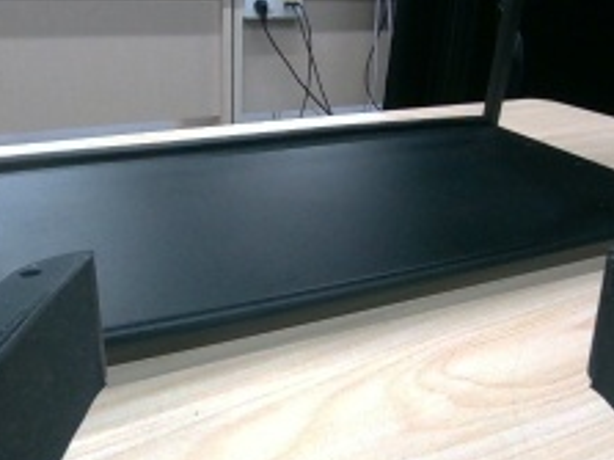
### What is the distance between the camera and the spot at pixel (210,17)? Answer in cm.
approx. 155 centimetres

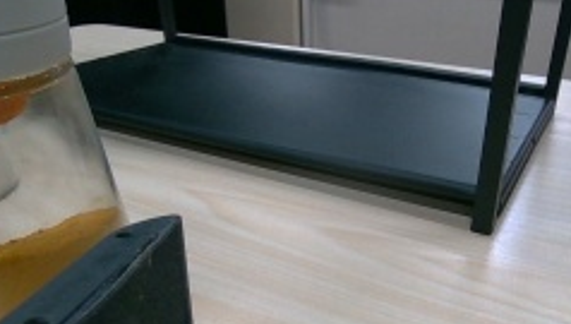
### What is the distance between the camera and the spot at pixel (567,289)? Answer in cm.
approx. 20 centimetres

